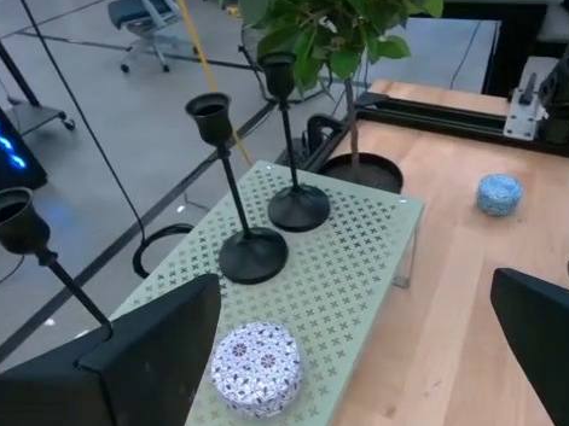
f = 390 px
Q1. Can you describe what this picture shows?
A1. Black candlesticks and a round patterned tin sit on a pale green perforated stand on a wooden tabletop, with a potted plant and a small blue tin nearby.

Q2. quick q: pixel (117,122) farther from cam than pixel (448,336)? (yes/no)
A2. Yes

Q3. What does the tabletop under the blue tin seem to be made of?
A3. Light-coloured wood.

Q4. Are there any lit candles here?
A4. No, none are lit.

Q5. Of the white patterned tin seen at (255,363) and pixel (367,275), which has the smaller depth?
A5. The white patterned tin seen at (255,363)

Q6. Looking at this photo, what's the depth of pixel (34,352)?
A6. 59.9 in

